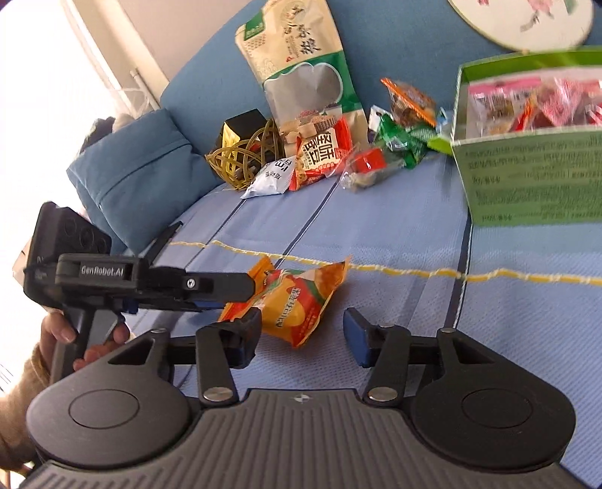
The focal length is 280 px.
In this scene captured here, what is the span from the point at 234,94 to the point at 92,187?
0.39 m

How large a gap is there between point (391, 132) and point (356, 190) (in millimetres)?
71

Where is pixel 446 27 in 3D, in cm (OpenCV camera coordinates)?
(17.4, -26.7, 23.2)

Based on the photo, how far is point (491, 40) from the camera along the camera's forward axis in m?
0.20

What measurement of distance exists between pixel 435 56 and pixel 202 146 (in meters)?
0.57

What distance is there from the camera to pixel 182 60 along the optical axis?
2.010 feet

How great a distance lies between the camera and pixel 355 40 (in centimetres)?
31.3

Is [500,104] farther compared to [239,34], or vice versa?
[239,34]

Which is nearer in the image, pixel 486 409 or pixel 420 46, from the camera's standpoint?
pixel 486 409

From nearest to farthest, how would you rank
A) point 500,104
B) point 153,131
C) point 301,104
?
point 500,104 → point 301,104 → point 153,131

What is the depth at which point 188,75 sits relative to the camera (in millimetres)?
563

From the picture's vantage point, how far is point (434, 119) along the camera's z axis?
0.23 metres

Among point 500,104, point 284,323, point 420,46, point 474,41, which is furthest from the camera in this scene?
point 420,46

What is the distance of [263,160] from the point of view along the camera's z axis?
43.7 centimetres

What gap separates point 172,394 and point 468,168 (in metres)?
0.18

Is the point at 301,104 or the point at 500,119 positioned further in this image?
the point at 301,104

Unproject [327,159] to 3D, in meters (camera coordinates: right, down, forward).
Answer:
(0.027, -0.101, 0.321)

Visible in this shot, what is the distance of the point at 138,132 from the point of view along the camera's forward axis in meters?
0.57

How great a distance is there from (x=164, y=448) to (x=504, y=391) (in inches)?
2.94

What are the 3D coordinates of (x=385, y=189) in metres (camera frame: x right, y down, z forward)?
(0.078, -0.054, 0.260)

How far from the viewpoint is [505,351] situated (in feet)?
0.32

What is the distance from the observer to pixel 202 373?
6.4 centimetres

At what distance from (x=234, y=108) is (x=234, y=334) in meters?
0.55
